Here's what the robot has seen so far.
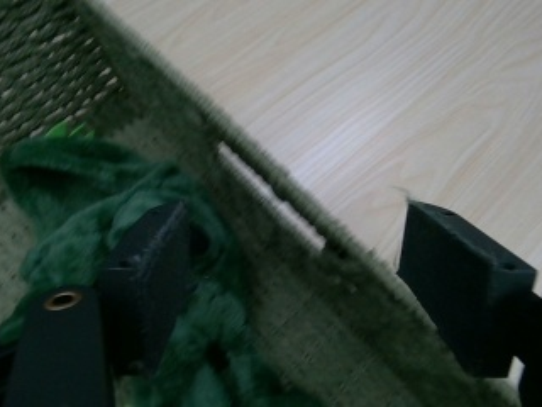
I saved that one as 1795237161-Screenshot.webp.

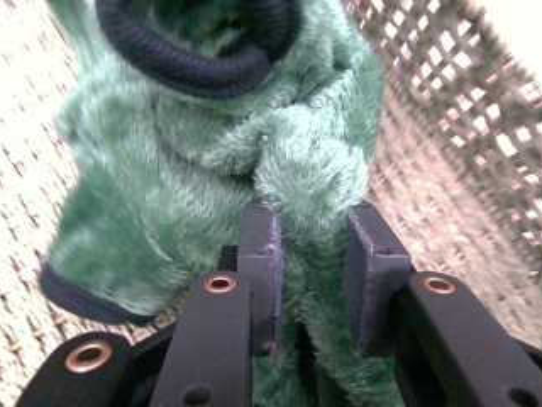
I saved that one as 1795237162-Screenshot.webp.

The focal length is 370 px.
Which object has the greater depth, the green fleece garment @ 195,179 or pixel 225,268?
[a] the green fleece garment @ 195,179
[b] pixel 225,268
a
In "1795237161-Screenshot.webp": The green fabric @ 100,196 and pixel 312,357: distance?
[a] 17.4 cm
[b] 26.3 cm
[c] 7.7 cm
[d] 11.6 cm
a
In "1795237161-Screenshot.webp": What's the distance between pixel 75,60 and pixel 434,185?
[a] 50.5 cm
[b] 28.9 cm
b
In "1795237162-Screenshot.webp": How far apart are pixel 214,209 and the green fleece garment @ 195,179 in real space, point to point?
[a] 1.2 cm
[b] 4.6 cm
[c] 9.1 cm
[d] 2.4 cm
a
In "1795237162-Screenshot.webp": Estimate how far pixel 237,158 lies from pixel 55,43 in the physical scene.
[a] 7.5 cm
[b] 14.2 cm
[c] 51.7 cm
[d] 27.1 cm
b
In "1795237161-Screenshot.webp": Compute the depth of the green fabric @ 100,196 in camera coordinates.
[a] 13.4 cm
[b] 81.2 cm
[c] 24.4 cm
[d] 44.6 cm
c
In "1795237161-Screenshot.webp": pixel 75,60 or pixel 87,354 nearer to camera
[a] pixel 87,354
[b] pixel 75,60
a
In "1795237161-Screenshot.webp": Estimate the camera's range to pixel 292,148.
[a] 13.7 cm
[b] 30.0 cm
b
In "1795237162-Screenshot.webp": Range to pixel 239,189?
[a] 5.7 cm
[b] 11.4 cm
b
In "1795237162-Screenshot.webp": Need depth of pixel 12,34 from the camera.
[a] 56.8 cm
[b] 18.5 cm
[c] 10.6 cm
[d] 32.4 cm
b
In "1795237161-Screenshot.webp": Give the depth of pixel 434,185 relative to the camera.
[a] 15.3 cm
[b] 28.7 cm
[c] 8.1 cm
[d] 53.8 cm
b
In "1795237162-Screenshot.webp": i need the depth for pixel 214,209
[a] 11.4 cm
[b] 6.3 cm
a
